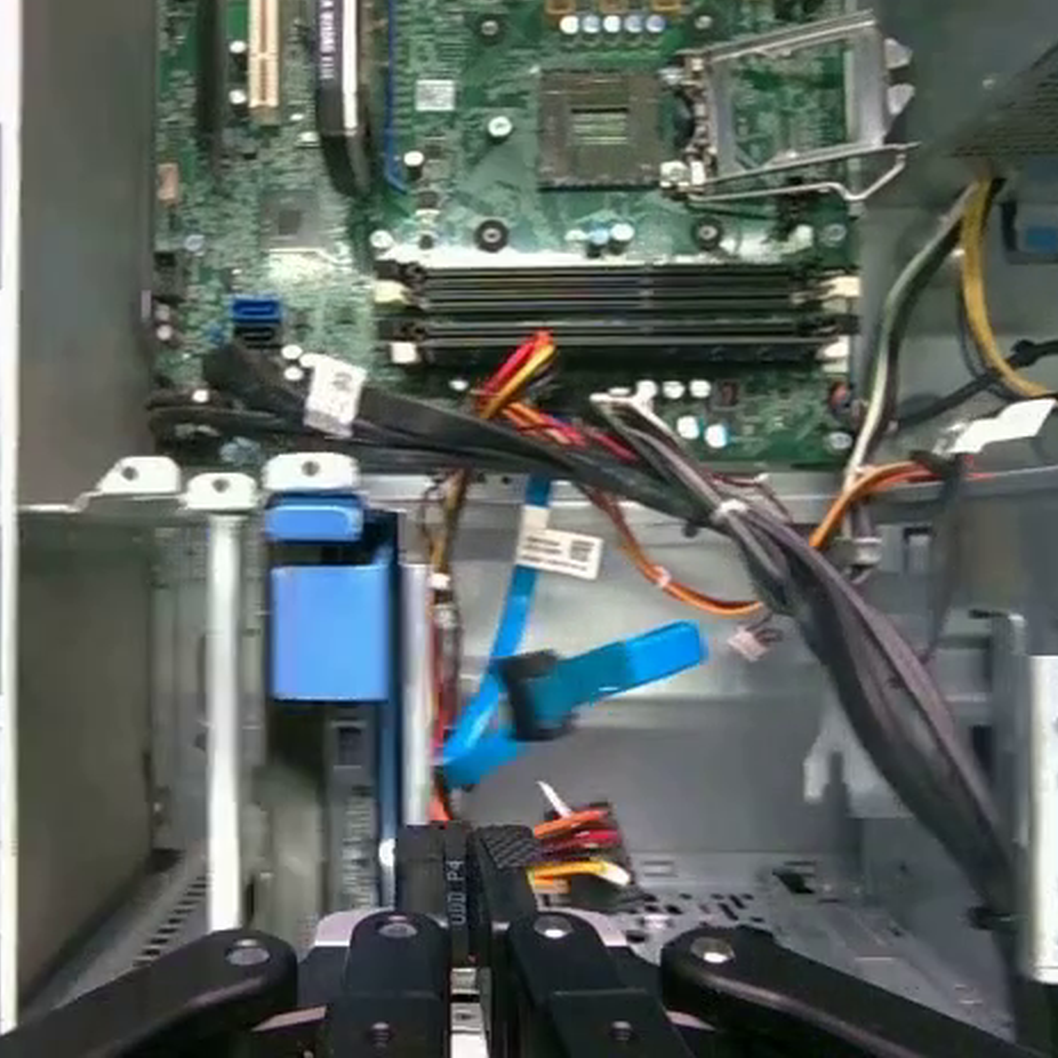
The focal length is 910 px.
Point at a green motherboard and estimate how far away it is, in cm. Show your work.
Position in the image: (526, 110)
Opposite edges: (156, 213), (846, 213)
Size in the image = 846 − 156 = 690 px
Real size ≈ 24.2 cm
Distance = focal length × real size ÷ size in the image = 910 × 24.2 ÷ 690 = 31.9 cm
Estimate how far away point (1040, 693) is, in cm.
16.7
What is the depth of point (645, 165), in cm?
31.5
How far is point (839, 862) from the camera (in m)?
0.321
